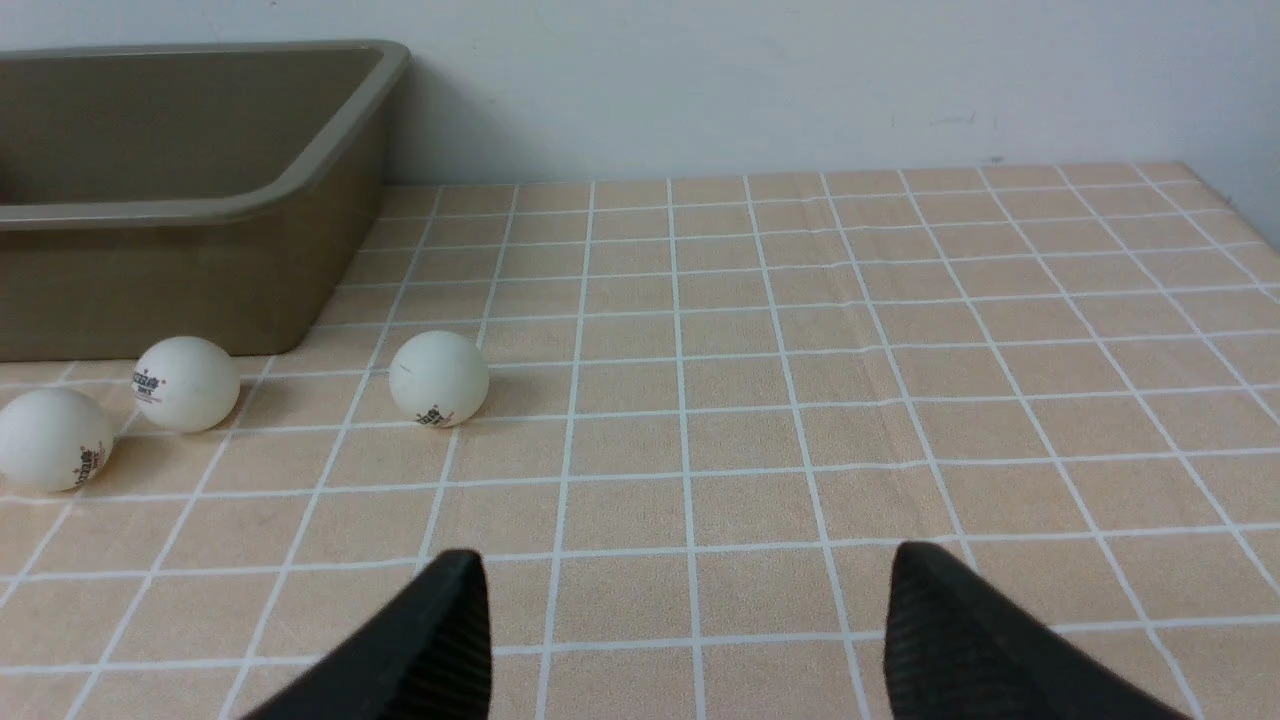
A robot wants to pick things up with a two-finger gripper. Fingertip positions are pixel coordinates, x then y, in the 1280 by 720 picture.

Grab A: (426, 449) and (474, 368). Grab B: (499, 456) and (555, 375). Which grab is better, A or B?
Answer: A

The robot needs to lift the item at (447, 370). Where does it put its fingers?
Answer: [[371, 422], [519, 390]]

